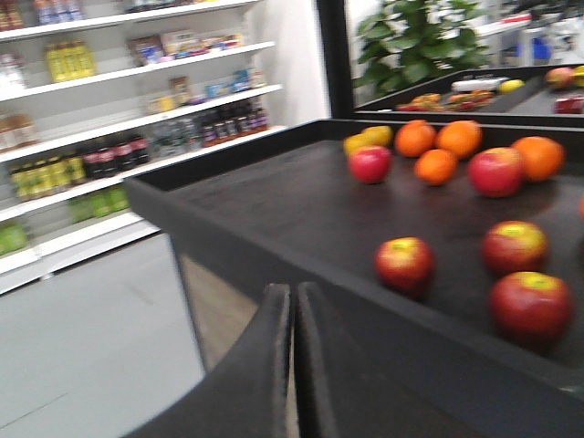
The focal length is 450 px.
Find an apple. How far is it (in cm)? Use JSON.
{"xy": [532, 303], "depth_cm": 42.9}
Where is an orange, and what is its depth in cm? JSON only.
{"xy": [544, 154], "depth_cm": 84.3}
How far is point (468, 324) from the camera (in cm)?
52.5
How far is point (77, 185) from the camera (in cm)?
274.0
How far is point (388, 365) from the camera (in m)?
0.478
